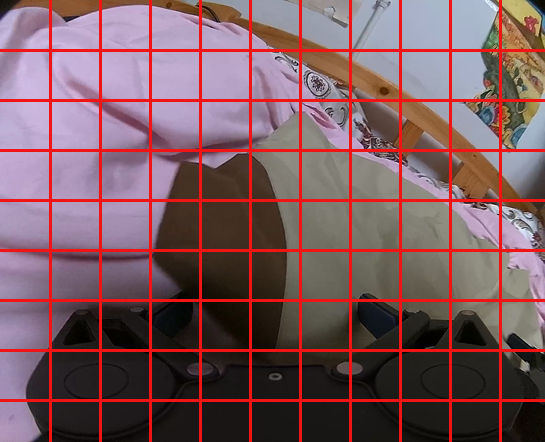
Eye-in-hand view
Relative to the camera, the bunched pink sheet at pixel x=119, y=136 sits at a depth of 4.8 in.
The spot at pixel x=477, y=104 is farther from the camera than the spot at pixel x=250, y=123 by 8.2 in.
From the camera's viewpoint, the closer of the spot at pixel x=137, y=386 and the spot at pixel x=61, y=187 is the spot at pixel x=137, y=386.
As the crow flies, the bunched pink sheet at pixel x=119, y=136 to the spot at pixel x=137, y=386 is 5.3 in.
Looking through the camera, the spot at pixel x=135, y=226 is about 4.8 in away.
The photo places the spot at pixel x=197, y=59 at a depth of 7.1 in.
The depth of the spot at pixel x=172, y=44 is 6.8 in.
